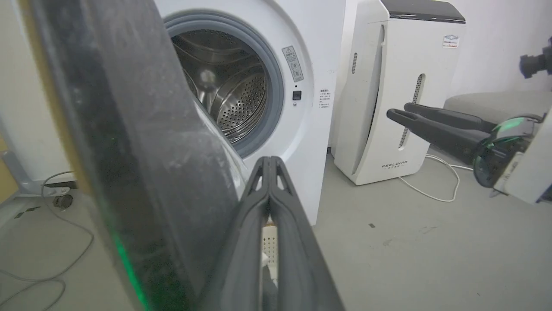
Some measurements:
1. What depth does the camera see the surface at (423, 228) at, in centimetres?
75.6 centimetres.
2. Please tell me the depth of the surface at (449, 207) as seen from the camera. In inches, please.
That's 33.5 inches.
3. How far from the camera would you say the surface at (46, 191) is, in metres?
It's roughly 0.869 metres from the lens.
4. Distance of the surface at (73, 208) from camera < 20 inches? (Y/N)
N
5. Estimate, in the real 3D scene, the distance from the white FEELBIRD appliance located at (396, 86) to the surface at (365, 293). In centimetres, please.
About 68.4 centimetres.
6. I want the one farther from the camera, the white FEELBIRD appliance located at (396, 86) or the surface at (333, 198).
The surface at (333, 198), by depth.
